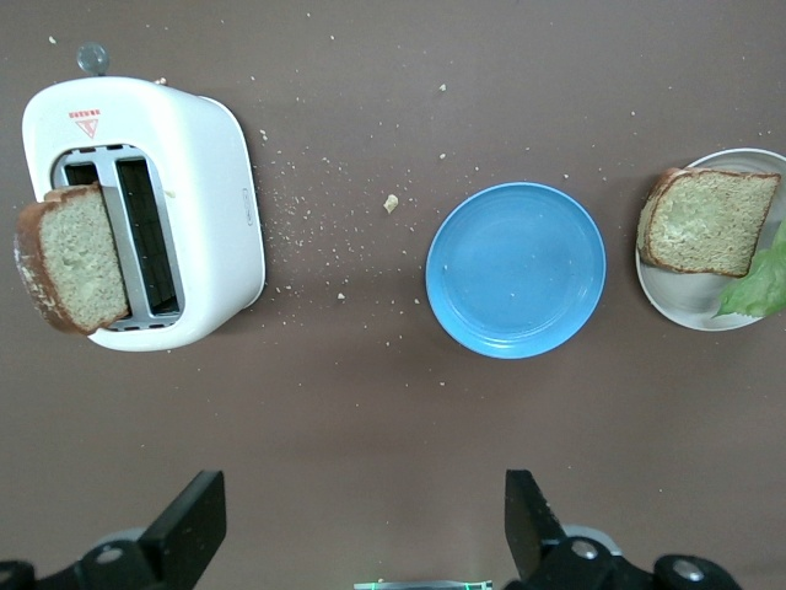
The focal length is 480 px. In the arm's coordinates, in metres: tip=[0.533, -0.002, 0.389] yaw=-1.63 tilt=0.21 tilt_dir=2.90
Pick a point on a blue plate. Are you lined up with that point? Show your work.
Blue plate: pixel (517, 258)
Going straight down, the gripper lands at: (400, 255)
Error right in the picture ~ 0.131 m
Error up in the picture ~ -0.004 m
Picture right, in the arm's axes = (cos(yaw), sin(yaw)) = (cos(-1.63), sin(-1.63)) = (-0.059, -0.998)
Picture up, in the arm's axes = (-sin(yaw), cos(yaw)) = (0.998, -0.059)
Move = error right * picture right + error up * picture up = 0.131 * (-0.059, -0.998) + (-0.004) * (0.998, -0.059) = (-0.012, -0.131) m
Goal = tip + move = (0.533, -0.002) + (-0.012, -0.131) = (0.521, -0.133) m
Distance to move = sqrt((-0.012)**2 + (-0.131)**2) = 0.132 m
Lined up (within 0.02 m)? 0.132 >= 0.02, so no
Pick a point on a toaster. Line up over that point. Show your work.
Toaster: pixel (165, 153)
Going straight down, the gripper lands at: (400, 255)
Error right in the picture ~ -0.176 m
Error up in the picture ~ 0.114 m
Picture right, in the arm's axes = (cos(yaw), sin(yaw)) = (cos(-1.63), sin(-1.63)) = (-0.059, -0.998)
Picture up, in the arm's axes = (-sin(yaw), cos(yaw)) = (0.998, -0.059)
Move = error right * picture right + error up * picture up = -0.176 * (-0.059, -0.998) + 0.114 * (0.998, -0.059) = (0.124, 0.169) m
Goal = tip + move = (0.533, -0.002) + (0.124, 0.169) = (0.657, 0.167) m
Distance to move = sqrt(0.124**2 + 0.169**2) = 0.210 m
Lined up before the move (within 0.02 m)? 0.210 >= 0.02, so no
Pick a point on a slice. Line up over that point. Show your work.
Slice: pixel (64, 245)
Going straight down, the gripper lands at: (400, 255)
Error right in the picture ~ -0.233 m
Error up in the picture ~ 0.051 m
Picture right, in the arm's axes = (cos(yaw), sin(yaw)) = (cos(-1.63), sin(-1.63)) = (-0.059, -0.998)
Picture up, in the arm's axes = (-sin(yaw), cos(yaw)) = (0.998, -0.059)
Move = error right * picture right + error up * picture up = -0.233 * (-0.059, -0.998) + 0.051 * (0.998, -0.059) = (0.065, 0.230) m
Goal = tip + move = (0.533, -0.002) + (0.065, 0.230) = (0.598, 0.228) m
Distance to move = sqrt(0.065**2 + 0.230**2) = 0.239 m
Lined up before the move (within 0.02 m)? 0.239 >= 0.02, so no
